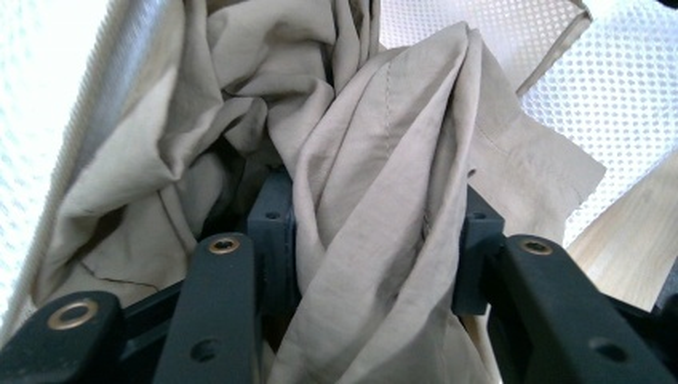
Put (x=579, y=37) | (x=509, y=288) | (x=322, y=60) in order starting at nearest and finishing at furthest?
(x=509, y=288)
(x=322, y=60)
(x=579, y=37)

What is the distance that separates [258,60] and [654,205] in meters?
0.278

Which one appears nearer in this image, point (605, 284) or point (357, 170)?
point (357, 170)

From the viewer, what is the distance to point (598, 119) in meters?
0.175

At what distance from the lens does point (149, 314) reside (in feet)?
0.209

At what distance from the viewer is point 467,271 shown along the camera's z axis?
3.05 inches

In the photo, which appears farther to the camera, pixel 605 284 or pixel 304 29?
pixel 605 284

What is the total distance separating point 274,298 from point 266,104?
0.048m

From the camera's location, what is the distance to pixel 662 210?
0.757ft

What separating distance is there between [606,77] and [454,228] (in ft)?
0.532

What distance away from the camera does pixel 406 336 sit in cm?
6.6

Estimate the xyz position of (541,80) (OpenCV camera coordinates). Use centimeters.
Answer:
(10.4, -5.7, 17.7)

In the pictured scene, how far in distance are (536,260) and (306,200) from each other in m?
0.048

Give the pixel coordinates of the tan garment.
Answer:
(376, 160)

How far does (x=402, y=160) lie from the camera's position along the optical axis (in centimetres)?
7.6

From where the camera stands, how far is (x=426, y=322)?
68 mm

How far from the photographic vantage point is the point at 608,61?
0.560 feet

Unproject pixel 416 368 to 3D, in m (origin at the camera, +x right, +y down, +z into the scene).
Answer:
(0.015, 0.034, 0.066)
